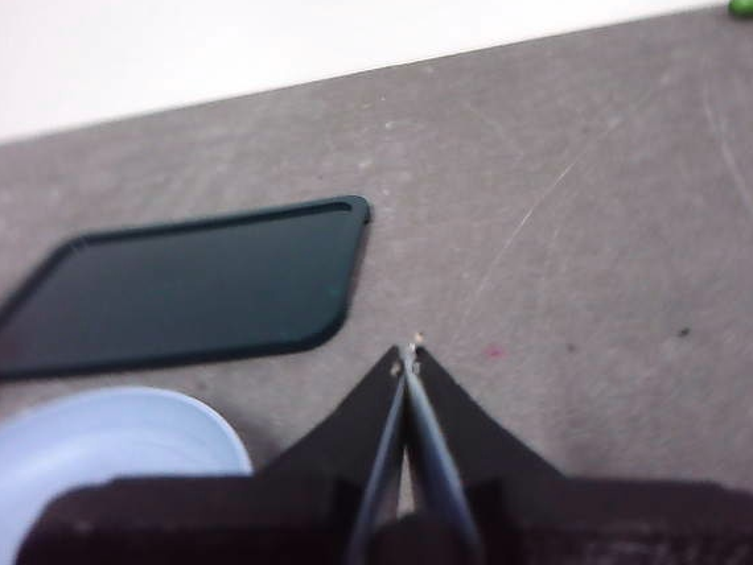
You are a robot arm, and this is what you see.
> From the jaws, how far left or right is the tray at (186, 284)? Reply in plain English.
Looks like 150 millimeters left.
> How far ahead, along the approach direction, is the tray at (186, 284) from the gripper fingers? Reply in plain English.
Something like 265 millimeters.
